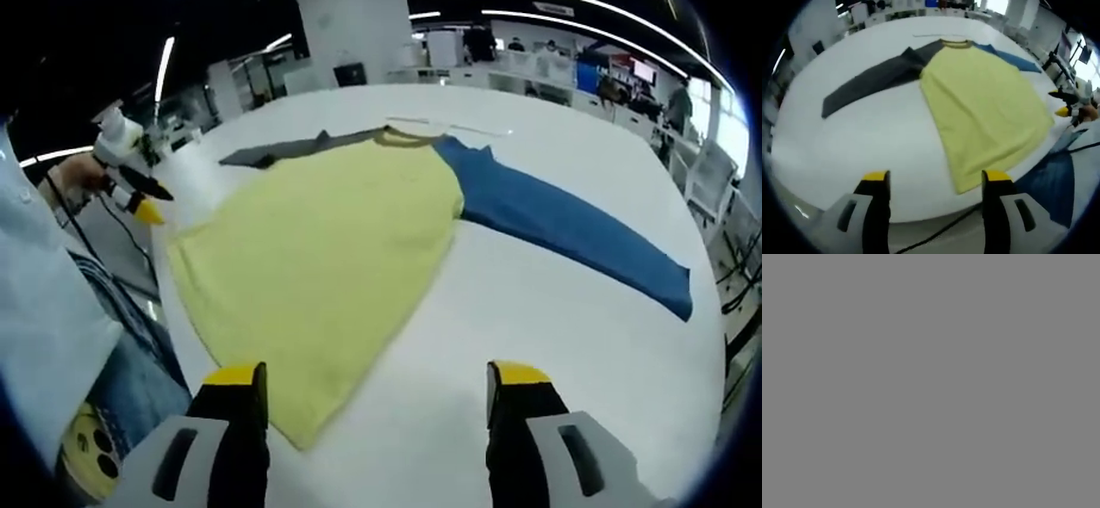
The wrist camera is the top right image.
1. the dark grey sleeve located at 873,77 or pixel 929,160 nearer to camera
For the dark grey sleeve located at 873,77 versus pixel 929,160, closer to the camera is pixel 929,160.
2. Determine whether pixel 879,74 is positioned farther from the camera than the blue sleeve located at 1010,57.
nope
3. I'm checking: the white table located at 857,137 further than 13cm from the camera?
yep
